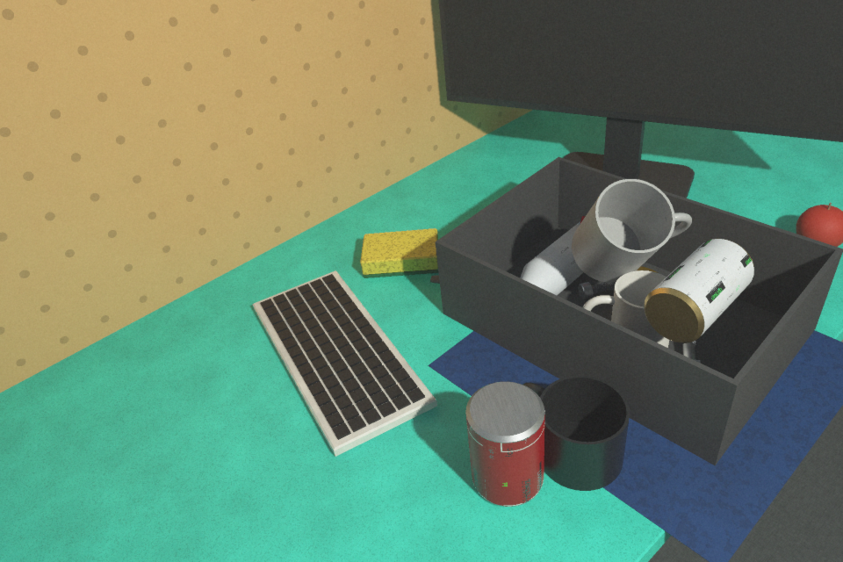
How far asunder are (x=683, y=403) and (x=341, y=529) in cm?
36.5

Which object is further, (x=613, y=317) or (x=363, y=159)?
(x=363, y=159)

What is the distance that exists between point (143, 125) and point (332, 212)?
1.151 ft

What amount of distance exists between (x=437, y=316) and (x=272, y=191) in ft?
1.102

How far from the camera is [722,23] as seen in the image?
35.09 inches

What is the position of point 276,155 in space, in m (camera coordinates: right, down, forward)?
(-0.219, -0.188, 1.010)

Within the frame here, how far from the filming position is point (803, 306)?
0.700 meters

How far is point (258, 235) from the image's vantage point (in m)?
1.049

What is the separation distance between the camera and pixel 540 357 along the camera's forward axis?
0.803m

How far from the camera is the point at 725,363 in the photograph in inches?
30.95

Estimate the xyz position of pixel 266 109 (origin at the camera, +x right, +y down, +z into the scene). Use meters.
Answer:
(-0.223, -0.247, 0.966)

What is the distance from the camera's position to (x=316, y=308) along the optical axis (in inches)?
36.26

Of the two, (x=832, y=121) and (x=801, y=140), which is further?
(x=801, y=140)

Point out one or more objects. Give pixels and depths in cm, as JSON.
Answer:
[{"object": "can", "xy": [699, 291], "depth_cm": 67.5}, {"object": "keyboard", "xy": [342, 362], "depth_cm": 83.4}]

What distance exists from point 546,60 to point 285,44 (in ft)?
1.288

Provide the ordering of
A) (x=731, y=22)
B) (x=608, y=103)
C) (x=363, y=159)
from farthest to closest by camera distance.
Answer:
(x=363, y=159)
(x=608, y=103)
(x=731, y=22)

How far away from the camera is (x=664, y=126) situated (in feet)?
4.133

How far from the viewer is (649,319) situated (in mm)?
713
